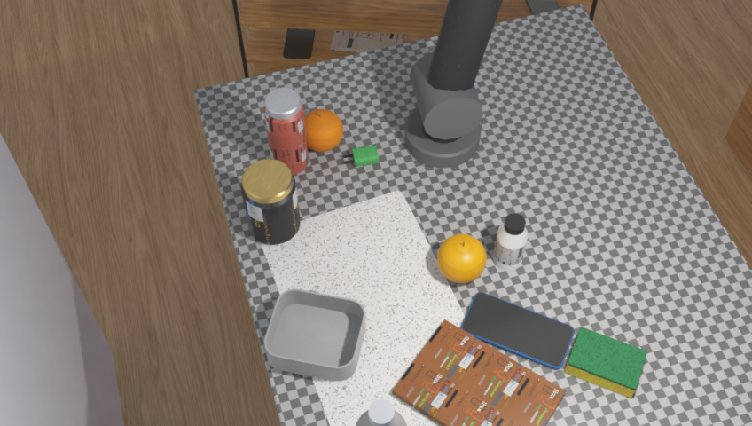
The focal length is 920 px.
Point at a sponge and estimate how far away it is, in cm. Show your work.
Pixel: (606, 362)
Opposite edges: (572, 349), (640, 375)
Size in the image = √((640 − 572)² + (375 − 349)²) = 73 px
Real size ≈ 9.6 cm
Distance = focal length × real size / size in the image = 920 × 9.6 / 73 = 121.0 cm
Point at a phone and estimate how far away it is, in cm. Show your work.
Pixel: (518, 330)
Opposite edges: (467, 311), (567, 349)
Size in the image = √((567 − 467)² + (349 − 311)²) = 107 px
Real size ≈ 15.2 cm
Distance = focal length × real size / size in the image = 920 × 15.2 / 107 = 130.7 cm
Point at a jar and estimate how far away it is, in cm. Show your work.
Pixel: (270, 201)
Opposite edges: (265, 159), (275, 244)
Size in the image = √((275 − 265)² + (244 − 159)²) = 86 px
Real size ≈ 13.5 cm
Distance = focal length × real size / size in the image = 920 × 13.5 / 86 = 144.4 cm
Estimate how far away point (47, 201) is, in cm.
249.8
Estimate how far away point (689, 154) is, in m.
2.586
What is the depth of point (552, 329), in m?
1.326
